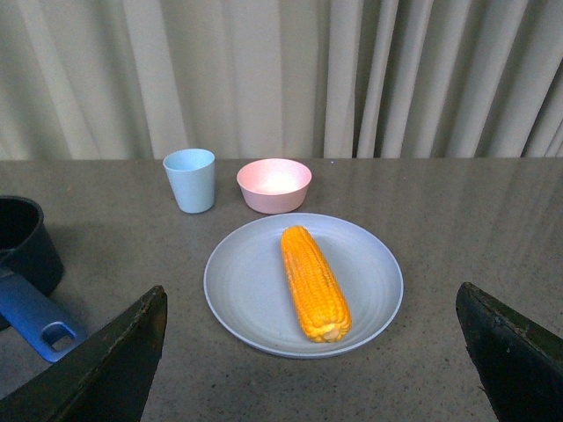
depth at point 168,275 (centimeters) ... 43
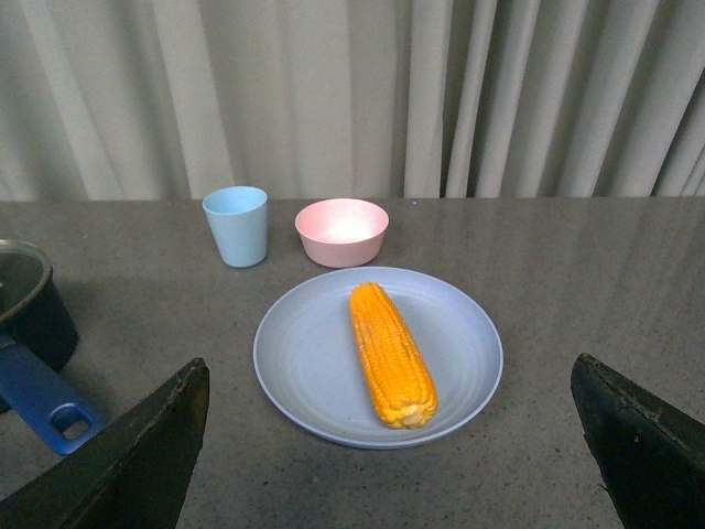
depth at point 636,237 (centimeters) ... 61
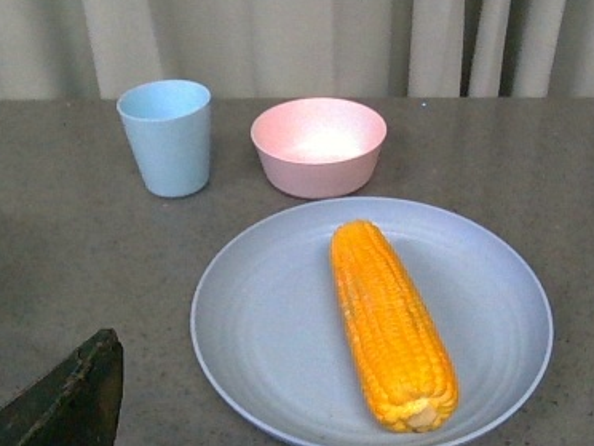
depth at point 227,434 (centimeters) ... 35
